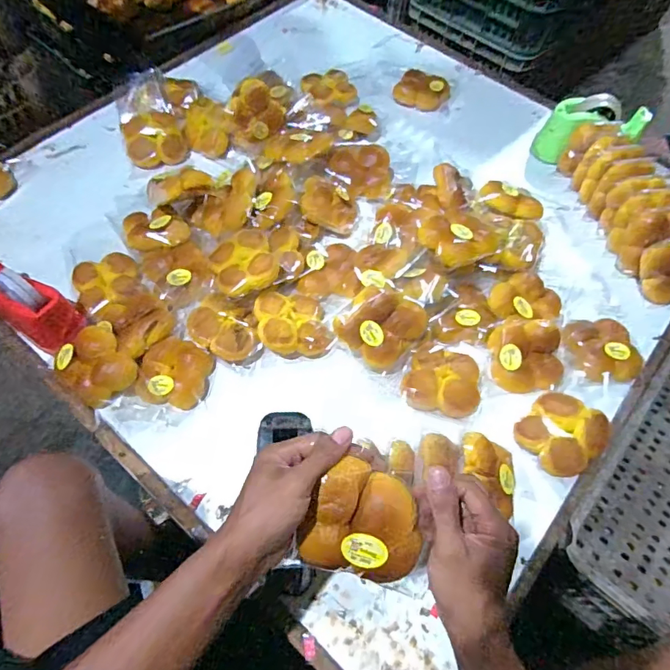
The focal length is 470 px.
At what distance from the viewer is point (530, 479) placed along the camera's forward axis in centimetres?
65.8

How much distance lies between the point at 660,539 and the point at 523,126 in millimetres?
852

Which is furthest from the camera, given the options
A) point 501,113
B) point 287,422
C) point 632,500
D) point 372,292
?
point 501,113

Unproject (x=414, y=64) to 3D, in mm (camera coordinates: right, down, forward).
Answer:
(183, -629, 1145)

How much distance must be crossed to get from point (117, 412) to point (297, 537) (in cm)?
39.0

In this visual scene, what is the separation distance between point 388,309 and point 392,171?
0.389 metres

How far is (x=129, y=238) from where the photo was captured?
801 millimetres

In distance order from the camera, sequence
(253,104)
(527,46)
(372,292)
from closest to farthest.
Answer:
(372,292), (253,104), (527,46)

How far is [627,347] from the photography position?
0.738m

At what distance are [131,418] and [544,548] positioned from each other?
60.4cm

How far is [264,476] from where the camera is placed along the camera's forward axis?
0.370 m

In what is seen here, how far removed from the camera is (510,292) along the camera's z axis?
0.769 metres

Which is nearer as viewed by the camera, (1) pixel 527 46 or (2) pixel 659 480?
(2) pixel 659 480

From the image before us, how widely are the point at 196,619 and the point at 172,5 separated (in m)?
1.418

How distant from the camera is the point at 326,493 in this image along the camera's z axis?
37.6cm

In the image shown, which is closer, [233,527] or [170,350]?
[233,527]

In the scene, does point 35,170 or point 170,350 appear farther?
point 35,170

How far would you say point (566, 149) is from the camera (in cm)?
97.0

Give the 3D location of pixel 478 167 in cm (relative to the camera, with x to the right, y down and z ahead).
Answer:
(29.2, -34.0, 99.4)

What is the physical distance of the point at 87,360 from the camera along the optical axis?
663 millimetres

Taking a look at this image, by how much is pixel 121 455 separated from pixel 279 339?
279 mm

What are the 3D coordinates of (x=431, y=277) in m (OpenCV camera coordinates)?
(0.149, -0.088, 0.743)

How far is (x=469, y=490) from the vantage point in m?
0.383
